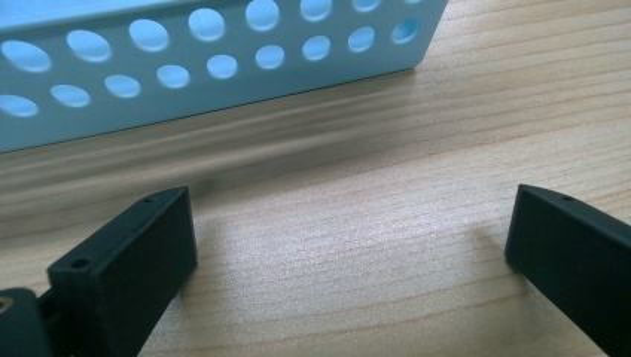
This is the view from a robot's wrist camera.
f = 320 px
The camera depth at the spot at pixel column 36, row 51 is 8.1 cm.
The camera depth at the spot at pixel column 600, row 252 is 6.2 cm.
The camera depth at the spot at pixel column 67, row 191 is 10.7 cm.
